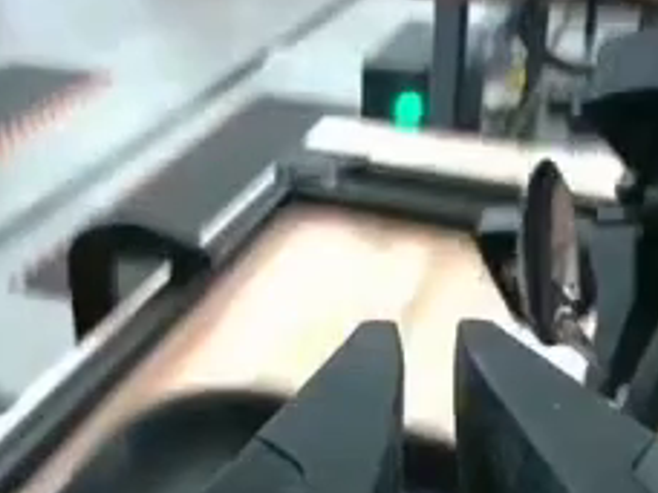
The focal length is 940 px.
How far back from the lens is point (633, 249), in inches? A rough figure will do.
13 in
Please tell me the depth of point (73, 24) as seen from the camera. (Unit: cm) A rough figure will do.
418 cm
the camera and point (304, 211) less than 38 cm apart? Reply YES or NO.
NO
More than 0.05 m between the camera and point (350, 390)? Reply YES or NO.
YES
